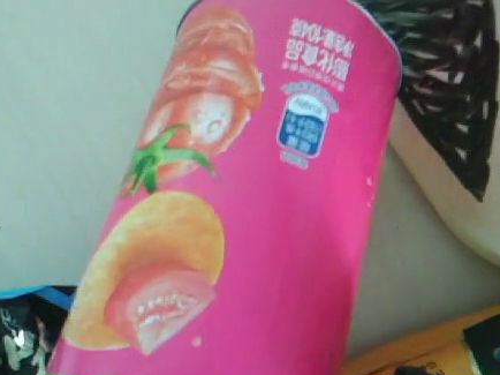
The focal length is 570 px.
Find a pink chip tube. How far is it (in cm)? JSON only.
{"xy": [219, 324], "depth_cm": 10.4}
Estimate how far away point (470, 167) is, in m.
0.149
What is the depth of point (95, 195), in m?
0.193
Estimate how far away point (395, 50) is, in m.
0.140
